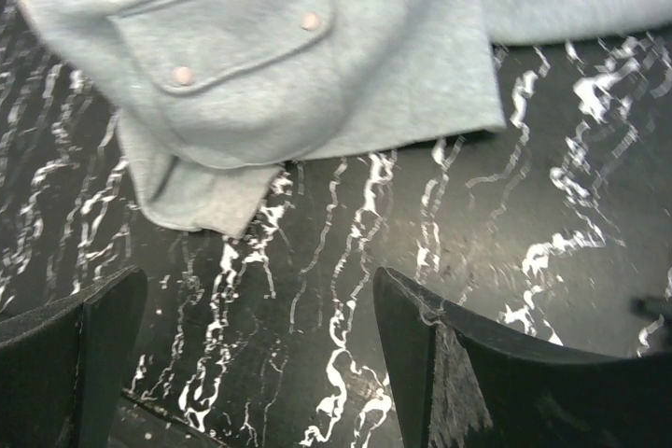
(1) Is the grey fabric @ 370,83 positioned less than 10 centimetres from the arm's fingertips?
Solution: No.
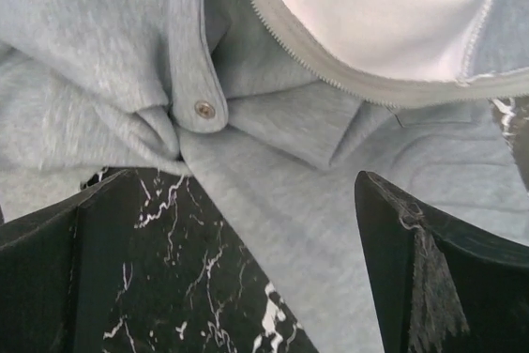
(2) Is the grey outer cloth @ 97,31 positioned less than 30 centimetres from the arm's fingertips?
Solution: Yes.
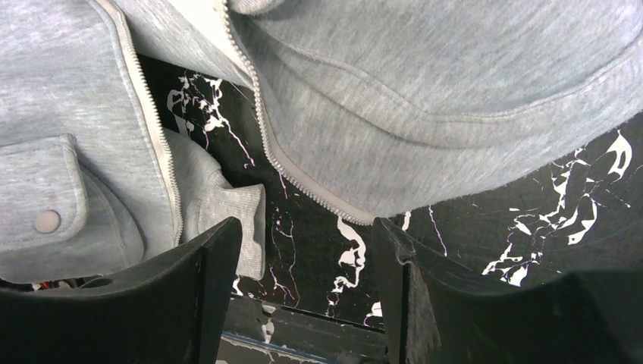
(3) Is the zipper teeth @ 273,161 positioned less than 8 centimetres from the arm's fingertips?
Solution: Yes.
